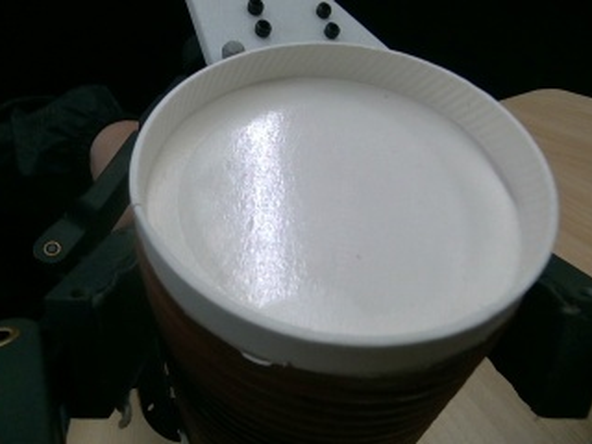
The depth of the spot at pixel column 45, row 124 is 25.2cm.
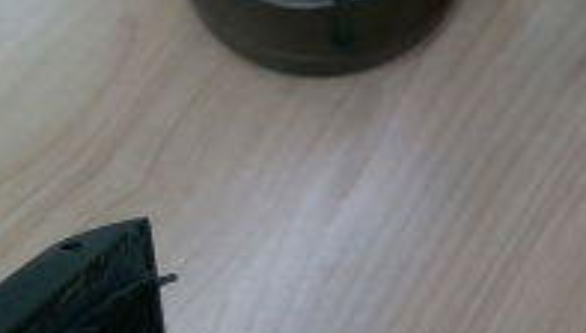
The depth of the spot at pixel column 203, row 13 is 24.6cm.
